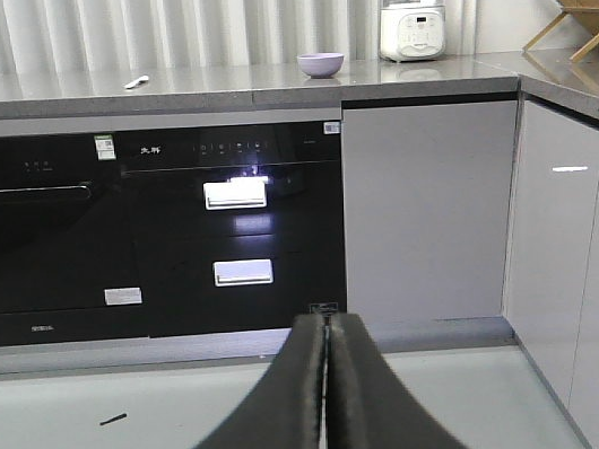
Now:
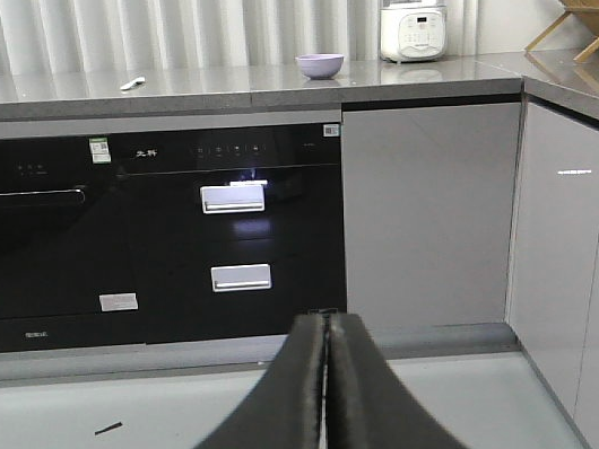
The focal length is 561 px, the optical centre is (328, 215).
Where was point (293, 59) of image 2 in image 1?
[294, 58]
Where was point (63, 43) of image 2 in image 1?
[68, 42]
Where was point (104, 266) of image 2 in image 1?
[109, 261]
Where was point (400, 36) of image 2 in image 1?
[400, 36]
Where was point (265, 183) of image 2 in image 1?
[266, 179]
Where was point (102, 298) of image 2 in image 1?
[106, 292]
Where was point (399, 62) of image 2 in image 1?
[398, 61]
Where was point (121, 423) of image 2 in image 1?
[126, 414]
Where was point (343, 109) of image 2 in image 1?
[343, 107]
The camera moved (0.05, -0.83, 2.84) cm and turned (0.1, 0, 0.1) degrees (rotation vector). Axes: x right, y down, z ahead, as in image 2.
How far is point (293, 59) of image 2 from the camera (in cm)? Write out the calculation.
Match in image 1: (294, 58)
Lens distortion: small
Without the rotation = (294, 58) rotated by (-0.1, 0, -0.1) degrees = (294, 59)
Shift in x = 294 - 293 = 1 px, too small to triangulate
Depth by eye: about 200.1 cm
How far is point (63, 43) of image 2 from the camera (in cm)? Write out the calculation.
Match in image 1: (68, 42)
Lens distortion: small
Without the rotation = (68, 42) rotated by (-0.1, 0, -0.1) degrees = (68, 44)
Shift in x = 68 - 63 = 5 px, too small to triangulate
Depth by eye: about 195.5 cm
